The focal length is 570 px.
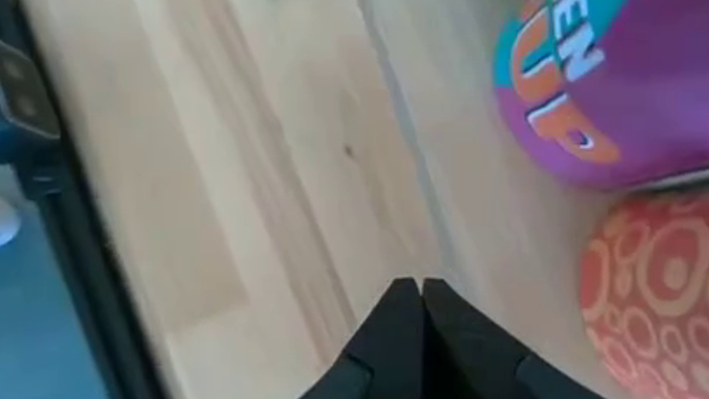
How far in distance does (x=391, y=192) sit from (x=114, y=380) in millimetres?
165

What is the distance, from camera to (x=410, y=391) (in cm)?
6.3

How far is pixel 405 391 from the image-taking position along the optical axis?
63mm

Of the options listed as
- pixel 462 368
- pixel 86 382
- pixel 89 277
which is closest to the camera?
pixel 462 368

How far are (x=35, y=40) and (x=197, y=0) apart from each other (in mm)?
83

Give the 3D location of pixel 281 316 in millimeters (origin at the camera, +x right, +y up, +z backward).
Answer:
(-37, -60, -290)

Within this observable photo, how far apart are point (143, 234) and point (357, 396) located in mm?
249

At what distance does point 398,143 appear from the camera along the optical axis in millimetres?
304

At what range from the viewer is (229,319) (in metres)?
0.29

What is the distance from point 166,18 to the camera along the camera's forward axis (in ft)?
0.98

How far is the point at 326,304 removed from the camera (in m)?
0.29

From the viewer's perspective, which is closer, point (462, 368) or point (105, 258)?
point (462, 368)

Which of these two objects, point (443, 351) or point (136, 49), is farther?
point (136, 49)

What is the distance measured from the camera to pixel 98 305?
27.8cm

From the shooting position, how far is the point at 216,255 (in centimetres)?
29.0

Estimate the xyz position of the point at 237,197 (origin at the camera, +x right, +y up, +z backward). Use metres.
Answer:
(-0.060, 0.001, -0.293)

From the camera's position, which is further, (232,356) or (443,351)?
(232,356)

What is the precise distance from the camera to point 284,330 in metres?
0.29

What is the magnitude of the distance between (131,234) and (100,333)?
5.0 centimetres

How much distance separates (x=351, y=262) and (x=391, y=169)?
53mm

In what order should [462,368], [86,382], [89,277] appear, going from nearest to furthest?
[462,368] < [89,277] < [86,382]

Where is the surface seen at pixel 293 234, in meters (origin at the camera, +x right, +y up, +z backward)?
(-0.031, -0.018, -0.295)

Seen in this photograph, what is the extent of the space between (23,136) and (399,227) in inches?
7.07
